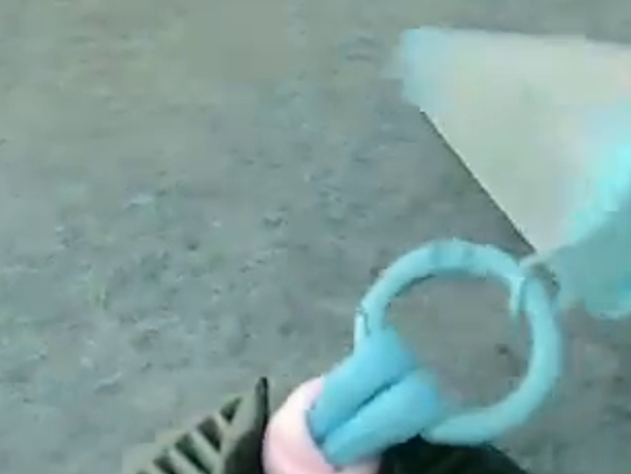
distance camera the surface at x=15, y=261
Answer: Around 311 millimetres.
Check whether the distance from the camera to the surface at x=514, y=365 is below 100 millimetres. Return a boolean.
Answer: False
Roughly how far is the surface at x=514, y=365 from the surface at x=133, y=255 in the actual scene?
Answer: Around 129 millimetres.
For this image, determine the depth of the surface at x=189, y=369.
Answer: Around 263 millimetres.
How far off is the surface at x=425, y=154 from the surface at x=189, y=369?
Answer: Around 108 millimetres.
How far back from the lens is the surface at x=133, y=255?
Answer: Around 303 millimetres.
